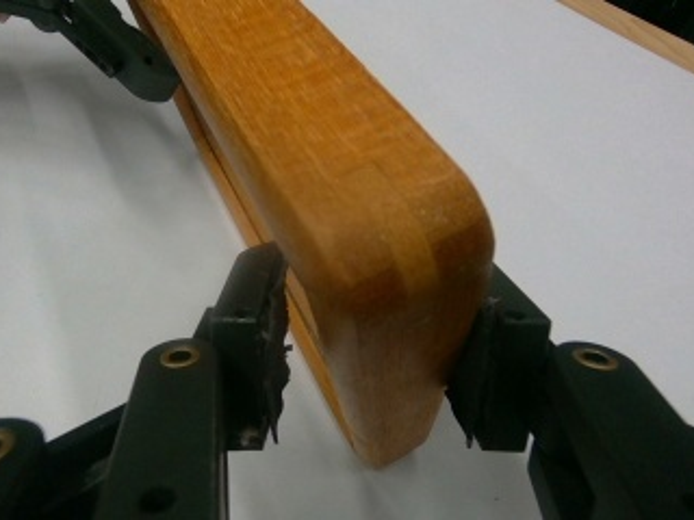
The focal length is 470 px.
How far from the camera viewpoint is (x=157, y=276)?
0.182 metres

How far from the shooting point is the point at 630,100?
295mm

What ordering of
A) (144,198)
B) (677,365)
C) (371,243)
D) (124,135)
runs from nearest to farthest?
(371,243) < (677,365) < (144,198) < (124,135)

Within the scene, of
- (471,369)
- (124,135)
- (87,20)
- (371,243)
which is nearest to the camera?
(371,243)

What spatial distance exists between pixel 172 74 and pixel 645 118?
264 millimetres

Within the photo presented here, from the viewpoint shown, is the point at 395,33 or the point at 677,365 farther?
the point at 395,33

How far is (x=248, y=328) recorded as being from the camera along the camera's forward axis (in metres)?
0.073

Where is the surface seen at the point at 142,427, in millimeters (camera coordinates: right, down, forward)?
(-25, 21, 56)

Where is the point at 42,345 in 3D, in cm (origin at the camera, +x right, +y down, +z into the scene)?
(-10.9, 3.1, 15.9)

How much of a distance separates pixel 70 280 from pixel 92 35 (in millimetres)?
91

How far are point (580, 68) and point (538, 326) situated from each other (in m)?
0.301

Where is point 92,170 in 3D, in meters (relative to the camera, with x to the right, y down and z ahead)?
(-0.122, -0.043, 0.215)

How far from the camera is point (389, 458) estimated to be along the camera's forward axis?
0.457 feet

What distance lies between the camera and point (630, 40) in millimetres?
372

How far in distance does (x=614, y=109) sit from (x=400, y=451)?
0.820 ft

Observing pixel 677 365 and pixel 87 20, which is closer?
pixel 87 20

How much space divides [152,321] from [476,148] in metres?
0.181

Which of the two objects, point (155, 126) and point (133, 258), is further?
point (155, 126)

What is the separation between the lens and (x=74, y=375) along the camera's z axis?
0.154m

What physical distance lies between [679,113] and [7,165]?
36.8 centimetres

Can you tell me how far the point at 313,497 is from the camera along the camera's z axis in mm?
140

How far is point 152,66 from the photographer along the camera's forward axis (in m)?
0.158

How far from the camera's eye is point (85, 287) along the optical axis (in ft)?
0.576
